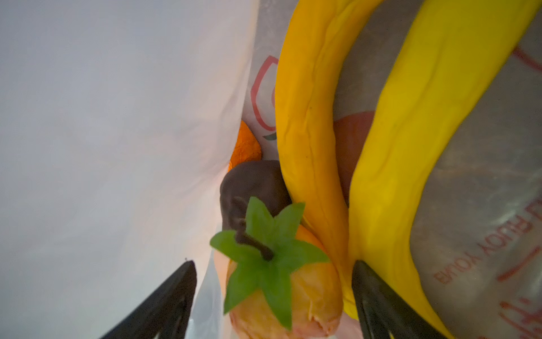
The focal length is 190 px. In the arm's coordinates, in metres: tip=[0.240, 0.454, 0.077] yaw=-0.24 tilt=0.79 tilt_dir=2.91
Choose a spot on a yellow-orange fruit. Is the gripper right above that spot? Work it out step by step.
Yellow-orange fruit: pixel (311, 295)
Where the gripper would land: (271, 272)
Error right in the picture ~ 0.020 m
Error up in the picture ~ 0.002 m
Picture right, in the arm's axes = (cos(yaw), sin(yaw)) = (cos(-0.24), sin(-0.24)) = (0.971, -0.238)
Picture up, in the arm's axes = (-sin(yaw), cos(yaw)) = (0.238, 0.971)
Move = error right * picture right + error up * picture up = 0.020 * (0.971, -0.238) + 0.002 * (0.238, 0.971) = (0.020, -0.003) m
New position = tip + move = (0.240, 0.454) + (0.020, -0.003) = (0.260, 0.451) m
Length of the move = sqrt(0.020**2 + (-0.003)**2) = 0.02022 m
Lined up (within 0.02 m)? 0.02022 >= 0.02, so no
